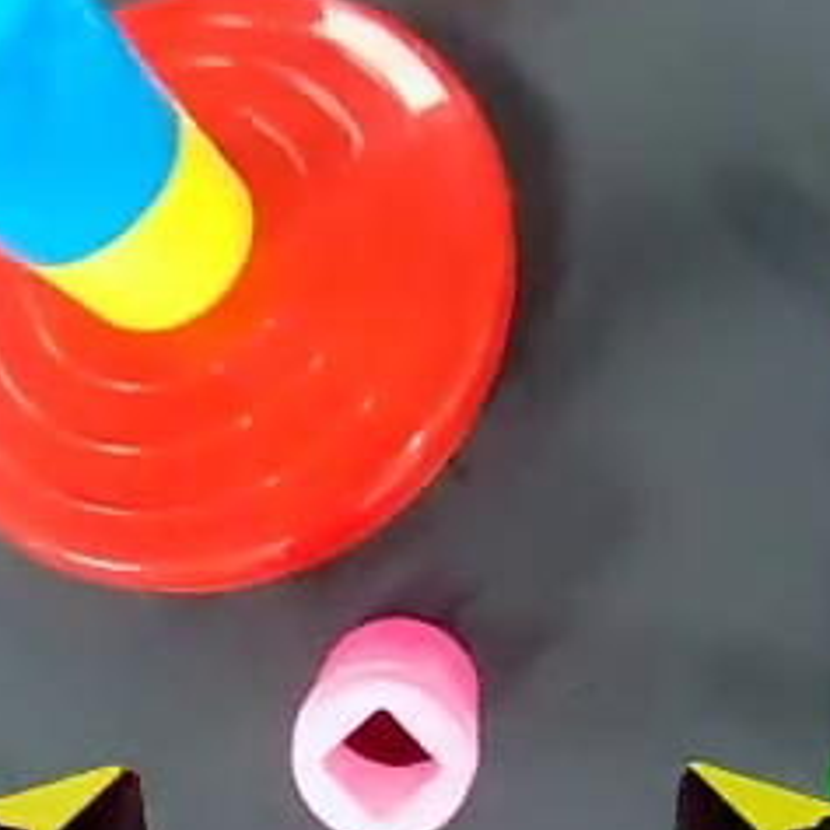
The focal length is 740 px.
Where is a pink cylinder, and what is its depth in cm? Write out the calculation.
Position in the image: (400, 667)
Edge pixels: (295, 730), (478, 730)
Size in pixels = 478 - 295 = 183 px
Actual size ≈ 3.3 cm
Depth = focal length × actual size / size in pixels = 740 × 3.3 / 183 = 13.3 cm
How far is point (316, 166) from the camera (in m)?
0.16
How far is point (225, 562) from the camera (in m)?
0.16
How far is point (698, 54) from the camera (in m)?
0.18
